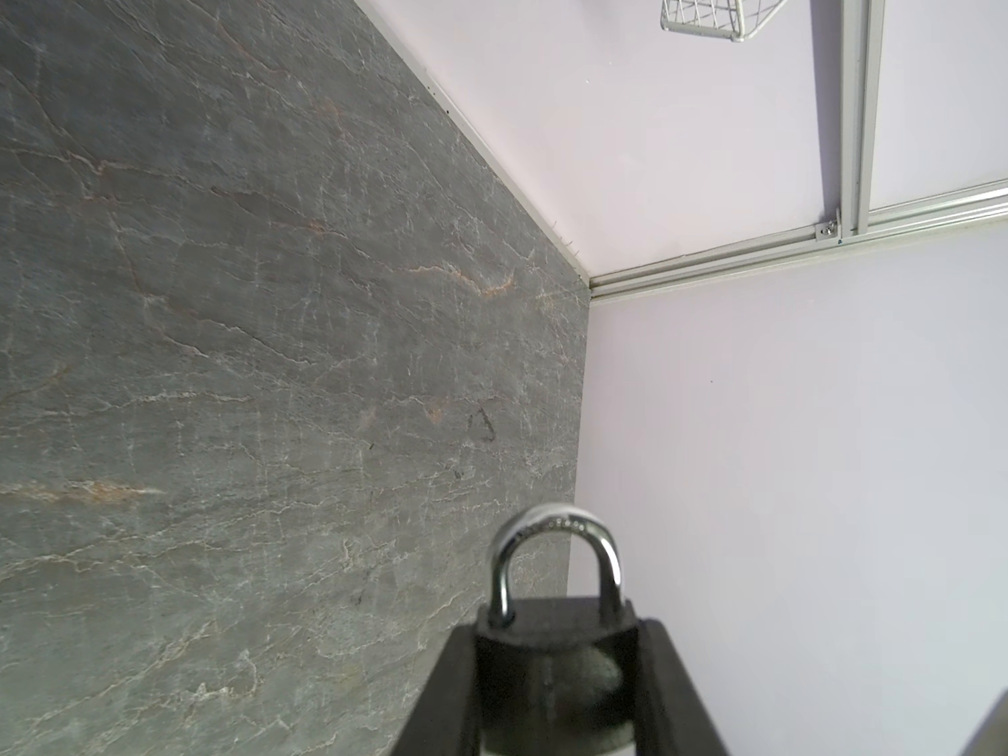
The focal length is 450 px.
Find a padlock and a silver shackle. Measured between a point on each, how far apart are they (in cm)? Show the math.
Padlock: pixel (555, 647), depth ~ 7.9 cm
Silver shackle: pixel (555, 516), depth ~ 8.3 cm
Offset across the image ~ 2.1 cm
Depth offset = 8.3 - 7.9 = 0.4 cm
Total distance = sqrt(offset across the image**2 + depth offset**2) = sqrt(2.1**2 + 0.4**2) = 2.1 cm
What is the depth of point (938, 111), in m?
0.48
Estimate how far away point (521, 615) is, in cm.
8.9
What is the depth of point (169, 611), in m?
0.26
